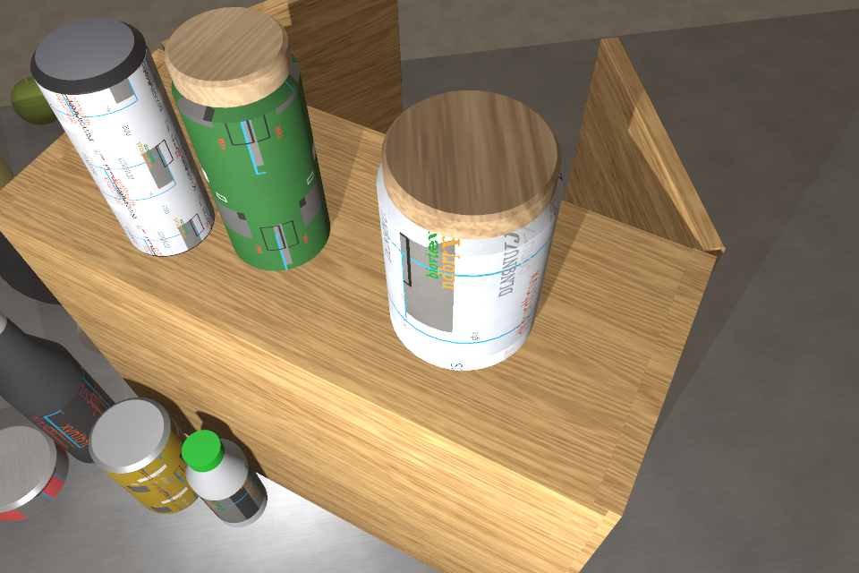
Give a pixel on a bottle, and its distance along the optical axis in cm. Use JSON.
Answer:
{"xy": [224, 478], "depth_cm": 57.4}

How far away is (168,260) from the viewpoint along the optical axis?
42.9 centimetres

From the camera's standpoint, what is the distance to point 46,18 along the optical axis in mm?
2080

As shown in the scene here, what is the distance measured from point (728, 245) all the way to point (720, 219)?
0.127ft

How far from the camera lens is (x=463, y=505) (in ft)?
1.453

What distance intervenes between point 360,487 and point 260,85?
32.7 cm

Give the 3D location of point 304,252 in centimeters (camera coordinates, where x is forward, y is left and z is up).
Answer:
(41.2, 7.2, 2.0)

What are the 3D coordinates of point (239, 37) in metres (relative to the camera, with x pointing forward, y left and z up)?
(0.322, 0.086, 0.113)

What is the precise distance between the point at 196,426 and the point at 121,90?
0.399m

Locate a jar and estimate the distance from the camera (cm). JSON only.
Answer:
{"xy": [467, 225], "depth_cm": 28.2}

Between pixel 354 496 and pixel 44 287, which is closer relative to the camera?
pixel 354 496

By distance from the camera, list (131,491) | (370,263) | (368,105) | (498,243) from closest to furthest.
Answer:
(498,243), (370,263), (131,491), (368,105)

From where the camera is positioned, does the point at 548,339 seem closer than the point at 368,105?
Yes

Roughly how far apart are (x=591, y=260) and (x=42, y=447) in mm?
545

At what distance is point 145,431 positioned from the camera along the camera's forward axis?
58.3 cm

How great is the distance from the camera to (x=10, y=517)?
650mm

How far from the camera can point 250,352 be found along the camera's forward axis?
1.344 feet

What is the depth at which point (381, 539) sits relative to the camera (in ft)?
2.124

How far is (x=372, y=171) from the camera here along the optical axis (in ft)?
1.535
